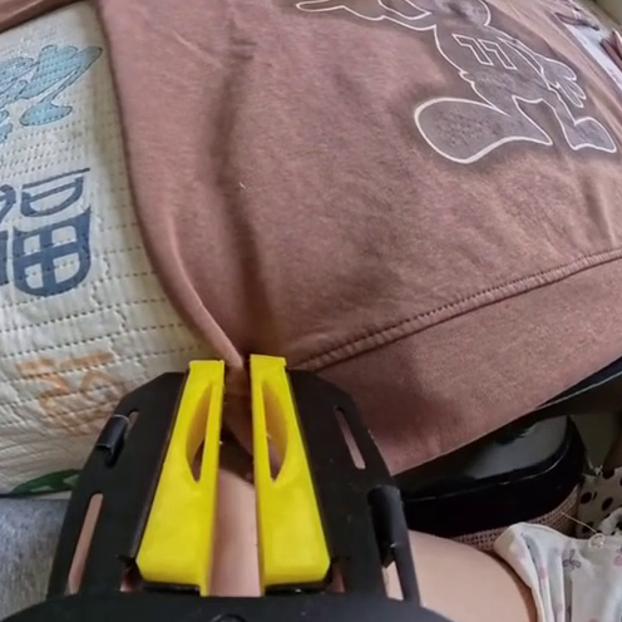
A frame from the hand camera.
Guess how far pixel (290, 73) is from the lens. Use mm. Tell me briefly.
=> The camera sees pixel (290, 73) at a depth of 285 mm.
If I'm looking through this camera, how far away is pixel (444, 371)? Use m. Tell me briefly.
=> From the viewpoint of this photo, pixel (444, 371) is 0.221 m away.
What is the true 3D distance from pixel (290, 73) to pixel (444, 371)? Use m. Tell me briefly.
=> As the crow flies, pixel (290, 73) to pixel (444, 371) is 0.279 m.
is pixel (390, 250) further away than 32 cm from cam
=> No.
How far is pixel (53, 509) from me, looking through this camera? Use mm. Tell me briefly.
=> The depth of pixel (53, 509) is 250 mm.
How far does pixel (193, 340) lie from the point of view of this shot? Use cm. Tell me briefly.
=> Along the camera's viewing axis, pixel (193, 340) is 23.0 cm out.
